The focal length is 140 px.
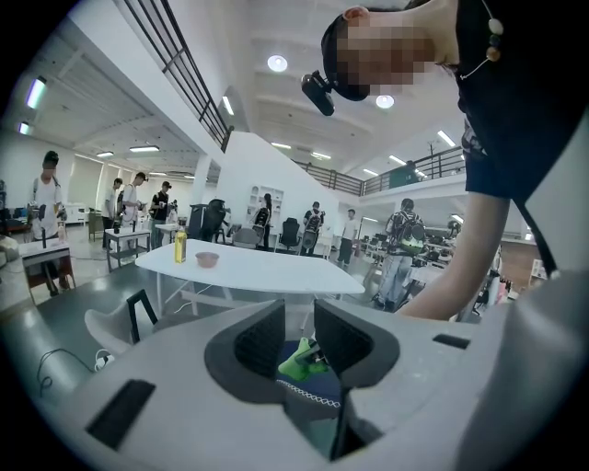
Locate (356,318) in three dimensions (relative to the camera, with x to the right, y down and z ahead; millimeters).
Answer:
(34, 50, 68)

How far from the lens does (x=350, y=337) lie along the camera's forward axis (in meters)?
0.064

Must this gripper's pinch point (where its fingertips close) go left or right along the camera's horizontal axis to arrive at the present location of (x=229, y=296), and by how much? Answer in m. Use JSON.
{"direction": "left", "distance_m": 0.434}

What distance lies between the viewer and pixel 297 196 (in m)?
3.885

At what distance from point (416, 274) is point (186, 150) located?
5.291 m

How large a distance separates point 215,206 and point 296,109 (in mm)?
4927

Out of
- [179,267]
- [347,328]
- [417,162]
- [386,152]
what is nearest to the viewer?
[347,328]

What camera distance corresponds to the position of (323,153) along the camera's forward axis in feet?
17.446

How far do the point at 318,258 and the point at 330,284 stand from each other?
48.1cm

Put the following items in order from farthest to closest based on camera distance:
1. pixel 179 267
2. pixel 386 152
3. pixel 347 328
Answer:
pixel 386 152 > pixel 179 267 > pixel 347 328

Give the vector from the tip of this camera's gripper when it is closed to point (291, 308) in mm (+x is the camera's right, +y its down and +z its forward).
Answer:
(-44, 465, 757)

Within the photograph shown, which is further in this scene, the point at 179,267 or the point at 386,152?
the point at 386,152

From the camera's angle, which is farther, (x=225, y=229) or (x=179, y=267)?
(x=225, y=229)

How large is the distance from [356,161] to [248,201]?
4744 mm

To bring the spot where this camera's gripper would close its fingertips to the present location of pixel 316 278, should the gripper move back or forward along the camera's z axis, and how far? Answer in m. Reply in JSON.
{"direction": "forward", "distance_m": 0.610}

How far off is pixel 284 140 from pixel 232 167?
8.975ft

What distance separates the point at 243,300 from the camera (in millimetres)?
795

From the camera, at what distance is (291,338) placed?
1039mm

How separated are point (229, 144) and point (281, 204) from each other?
7.840 feet

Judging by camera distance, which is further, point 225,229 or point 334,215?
point 334,215

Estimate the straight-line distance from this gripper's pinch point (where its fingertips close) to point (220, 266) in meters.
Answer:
0.660

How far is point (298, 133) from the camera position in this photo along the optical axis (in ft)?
16.361

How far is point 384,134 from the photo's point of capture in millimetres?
3985

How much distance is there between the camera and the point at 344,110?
379.2cm

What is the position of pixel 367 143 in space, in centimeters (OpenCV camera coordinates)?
(292.2, -367.9, 477.3)

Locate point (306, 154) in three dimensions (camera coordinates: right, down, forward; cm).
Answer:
(38.9, -326.2, 533.3)

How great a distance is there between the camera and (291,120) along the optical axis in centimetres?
464.4
